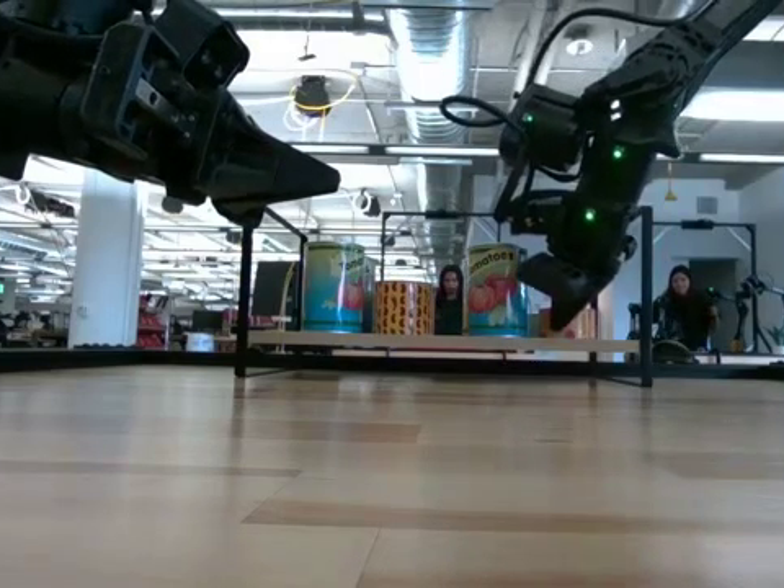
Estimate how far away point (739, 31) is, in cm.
44.4
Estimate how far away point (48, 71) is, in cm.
30.7
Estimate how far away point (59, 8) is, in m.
0.305
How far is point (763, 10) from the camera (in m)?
0.443
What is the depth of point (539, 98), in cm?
49.2
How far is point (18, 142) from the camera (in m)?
0.315
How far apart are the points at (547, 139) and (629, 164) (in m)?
0.073
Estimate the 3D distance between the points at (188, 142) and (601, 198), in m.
0.328
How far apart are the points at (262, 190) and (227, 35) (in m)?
0.103
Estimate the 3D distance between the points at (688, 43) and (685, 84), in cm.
3.5
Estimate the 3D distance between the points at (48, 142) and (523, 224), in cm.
36.1
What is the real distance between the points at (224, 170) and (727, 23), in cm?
41.5
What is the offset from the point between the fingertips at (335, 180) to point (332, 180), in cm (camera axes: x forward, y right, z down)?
-0.4, -0.1, 0.1
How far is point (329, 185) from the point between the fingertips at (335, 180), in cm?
0.7
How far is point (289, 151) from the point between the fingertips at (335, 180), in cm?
3.1
